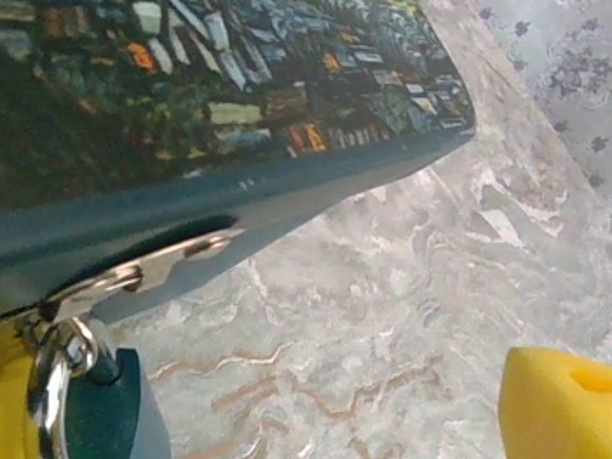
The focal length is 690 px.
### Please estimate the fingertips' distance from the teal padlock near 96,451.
Distance from the fingertips to the teal padlock near 96,451: 25mm.

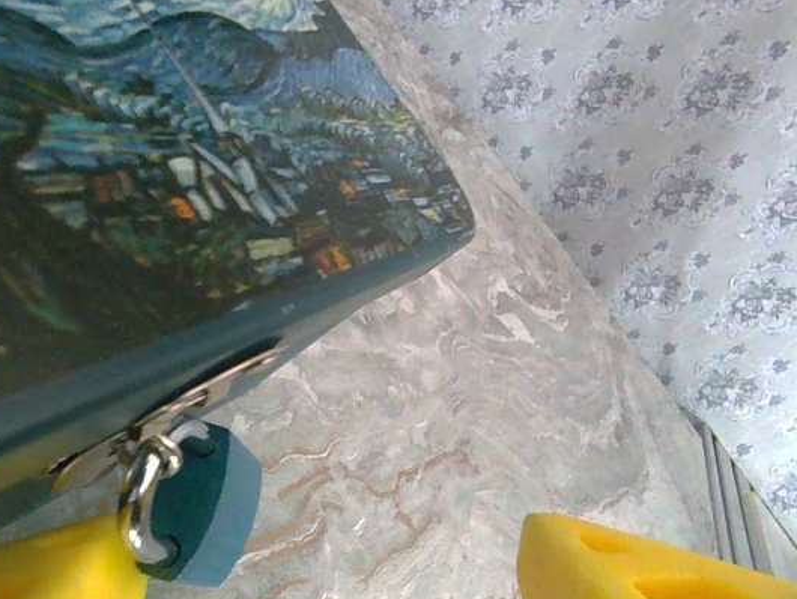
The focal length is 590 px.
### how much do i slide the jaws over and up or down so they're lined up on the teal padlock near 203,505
In the plane perpendicular to the gripper's axis, the tool must move to align with the teal padlock near 203,505 by 19mm to the left and 8mm up.

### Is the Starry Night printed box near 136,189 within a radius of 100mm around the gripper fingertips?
Yes

